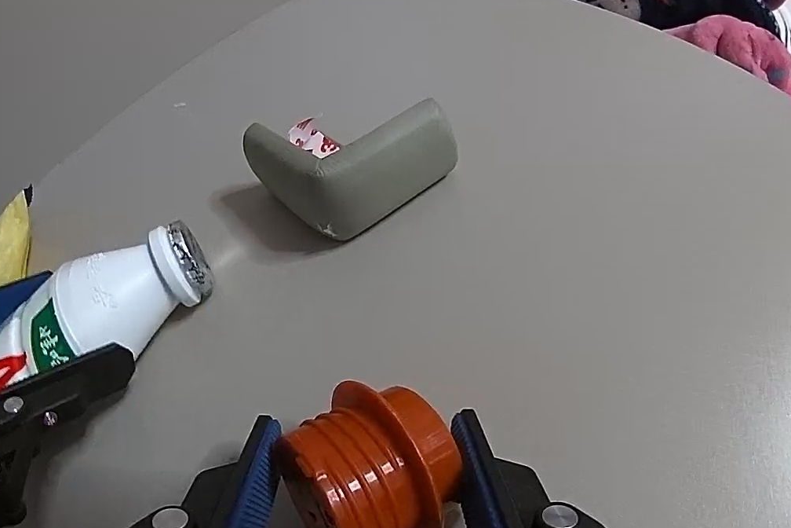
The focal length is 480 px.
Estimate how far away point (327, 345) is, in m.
0.158
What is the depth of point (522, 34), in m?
0.221
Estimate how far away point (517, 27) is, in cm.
22.7
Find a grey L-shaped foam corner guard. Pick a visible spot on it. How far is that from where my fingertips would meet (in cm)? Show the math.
Where the fingertips would meet: pixel (370, 440), depth ≈ 12.9 cm
Grey L-shaped foam corner guard: pixel (359, 180), depth ≈ 15.7 cm
Forward = object depth − fingertip depth = 15.7 − 12.9 = 2.8 cm
Right of the fingertips ≈ -0.4 cm
Down from the fingertips ≈ -7.9 cm
Total distance = √(forward² + right² + down²) = √(2.8² + (-0.4)² + (-7.9)²) = 8.4 cm
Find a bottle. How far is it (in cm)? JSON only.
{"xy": [107, 298], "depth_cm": 15.1}
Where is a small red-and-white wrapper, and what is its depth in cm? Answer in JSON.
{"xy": [311, 137], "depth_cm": 17.6}
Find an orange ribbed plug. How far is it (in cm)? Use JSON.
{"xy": [374, 471], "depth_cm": 9.7}
